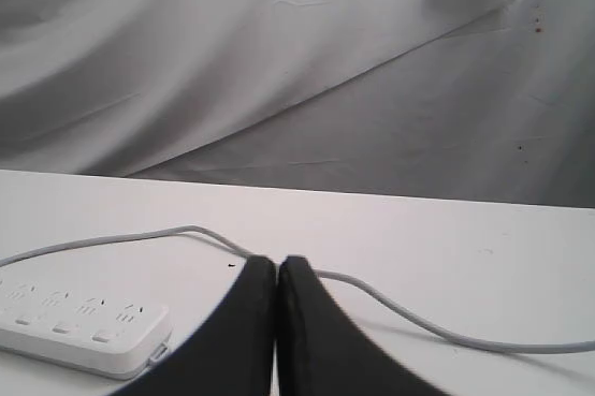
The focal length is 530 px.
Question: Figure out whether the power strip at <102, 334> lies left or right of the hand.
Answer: left

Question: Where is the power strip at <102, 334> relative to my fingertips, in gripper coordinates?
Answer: 13.5 cm to the left, 20.0 cm down and 26.1 cm forward

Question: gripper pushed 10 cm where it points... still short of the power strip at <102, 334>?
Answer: yes

